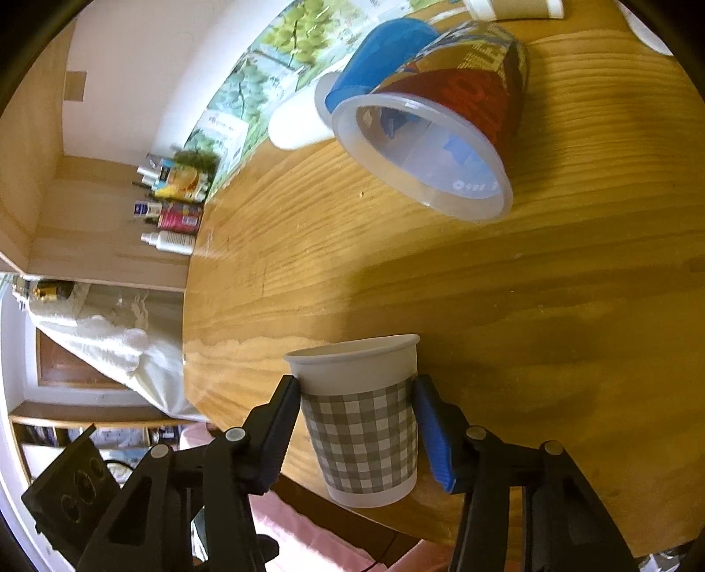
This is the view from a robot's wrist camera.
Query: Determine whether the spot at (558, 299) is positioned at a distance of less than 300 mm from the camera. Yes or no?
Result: yes
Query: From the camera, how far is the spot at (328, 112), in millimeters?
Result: 166 mm
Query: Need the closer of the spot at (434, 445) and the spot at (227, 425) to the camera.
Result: the spot at (434, 445)
